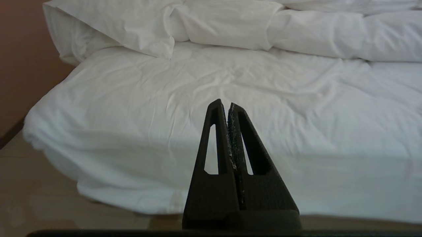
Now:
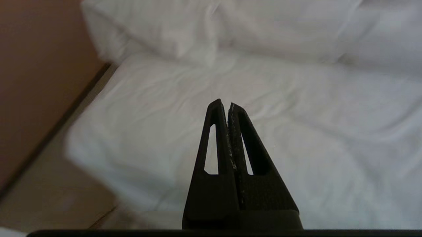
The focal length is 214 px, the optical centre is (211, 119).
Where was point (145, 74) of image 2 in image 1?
[109, 63]
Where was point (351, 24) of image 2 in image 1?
[275, 19]
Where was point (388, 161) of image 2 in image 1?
[310, 103]
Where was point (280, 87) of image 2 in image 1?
[228, 66]
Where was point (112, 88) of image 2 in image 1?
[76, 74]
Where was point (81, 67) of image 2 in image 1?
[33, 84]
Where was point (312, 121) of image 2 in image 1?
[254, 85]
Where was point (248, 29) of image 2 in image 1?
[199, 26]
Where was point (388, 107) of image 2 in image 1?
[307, 73]
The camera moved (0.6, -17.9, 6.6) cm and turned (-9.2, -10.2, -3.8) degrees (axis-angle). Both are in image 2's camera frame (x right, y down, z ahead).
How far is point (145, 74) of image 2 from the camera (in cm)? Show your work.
In image 1: (109, 63)
Lens distortion: small
Without the rotation = (109, 63) rotated by (9.2, 10.2, 3.8) degrees = (153, 24)
Disparity in y = 24 − 74 = -50 px
Pixels from centre = 24 − 119 = -95 px
Depth = (focal length × move down − pixels from centre × move ahead) ÷ disparity = (214 × (-17.9) − (-95) × 6.6) ÷ (-50) = (-3830.6 − (-627)) ÷ (-50) = -3203.6 ÷ (-50) = 64.1 cm
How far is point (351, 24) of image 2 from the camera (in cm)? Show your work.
In image 1: (275, 19)
Lens distortion: small
Without the rotation = (275, 19) rotated by (9.2, 10.2, 3.8) degrees = (338, -31)
Disparity in y = -31 − 24 = -55 px
Pixels from centre = -31 − 119 = -150 px
Depth = (focal length × move down − pixels from centre × move ahead) ÷ disparity = (214 × (-17.9) − (-150) × 6.6) ÷ (-55) = (-3830.6 − (-990)) ÷ (-55) = -2840.6 ÷ (-55) = 51.6 cm
